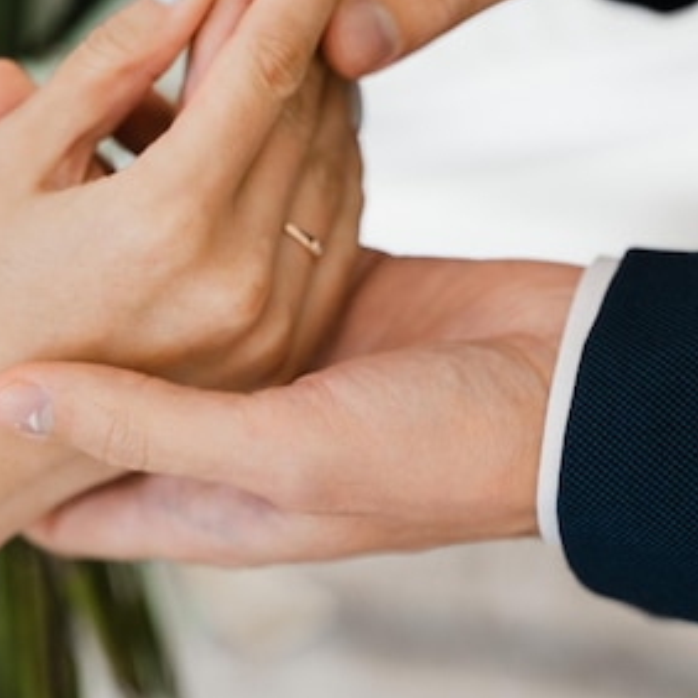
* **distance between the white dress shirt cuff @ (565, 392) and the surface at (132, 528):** 0.15 meters.
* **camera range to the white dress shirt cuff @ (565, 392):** 0.67 meters.
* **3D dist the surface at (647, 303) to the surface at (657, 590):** 0.07 meters.
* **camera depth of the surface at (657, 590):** 0.67 meters.
